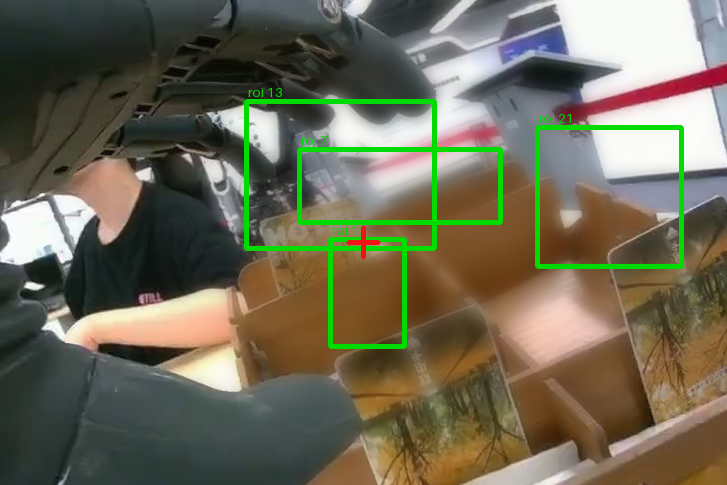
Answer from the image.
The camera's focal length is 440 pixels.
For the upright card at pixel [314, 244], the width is 0.037 m.
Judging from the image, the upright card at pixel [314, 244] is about 0.054 m long.
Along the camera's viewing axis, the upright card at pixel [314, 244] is 0.234 m out.
